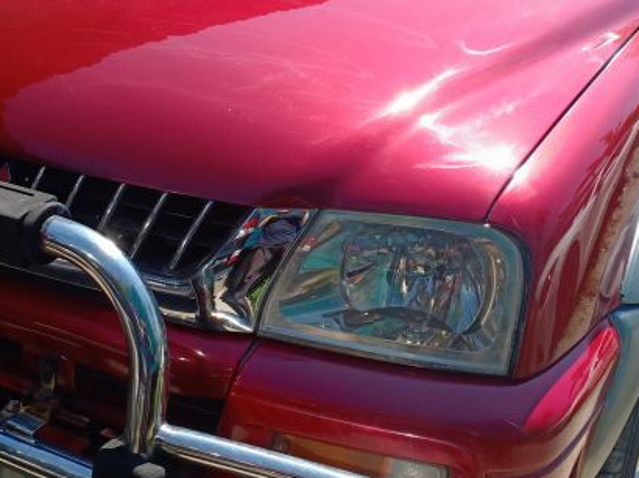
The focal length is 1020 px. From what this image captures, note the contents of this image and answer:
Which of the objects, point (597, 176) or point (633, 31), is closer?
point (597, 176)

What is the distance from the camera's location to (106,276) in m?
1.38

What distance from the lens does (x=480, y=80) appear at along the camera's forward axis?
1.77 m

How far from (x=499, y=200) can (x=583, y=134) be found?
0.25 m

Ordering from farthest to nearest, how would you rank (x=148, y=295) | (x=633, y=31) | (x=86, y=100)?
(x=633, y=31) > (x=86, y=100) > (x=148, y=295)

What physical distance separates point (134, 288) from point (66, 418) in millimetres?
436

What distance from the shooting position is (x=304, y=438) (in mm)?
1530

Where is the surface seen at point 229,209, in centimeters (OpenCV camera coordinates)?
(-14, -5, 160)

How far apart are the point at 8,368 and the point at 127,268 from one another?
1.67 feet

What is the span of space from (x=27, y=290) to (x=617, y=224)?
100 cm

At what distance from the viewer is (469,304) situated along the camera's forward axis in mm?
1550

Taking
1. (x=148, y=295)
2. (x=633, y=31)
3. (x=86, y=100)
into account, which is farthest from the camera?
(x=633, y=31)

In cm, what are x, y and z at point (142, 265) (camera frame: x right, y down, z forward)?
(-28, 4, 164)

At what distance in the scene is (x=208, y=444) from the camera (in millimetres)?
1421

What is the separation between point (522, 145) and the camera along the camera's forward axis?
5.29 ft

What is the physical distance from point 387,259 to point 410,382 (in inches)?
7.4

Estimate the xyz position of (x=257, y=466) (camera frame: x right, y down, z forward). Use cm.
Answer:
(-8, 30, 139)

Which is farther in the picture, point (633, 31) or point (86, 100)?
point (633, 31)

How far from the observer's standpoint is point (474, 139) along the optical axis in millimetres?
1616

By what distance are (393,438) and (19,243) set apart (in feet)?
1.96

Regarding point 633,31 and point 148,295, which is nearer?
point 148,295

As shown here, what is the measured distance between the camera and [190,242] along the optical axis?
161cm

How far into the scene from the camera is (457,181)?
1536 millimetres
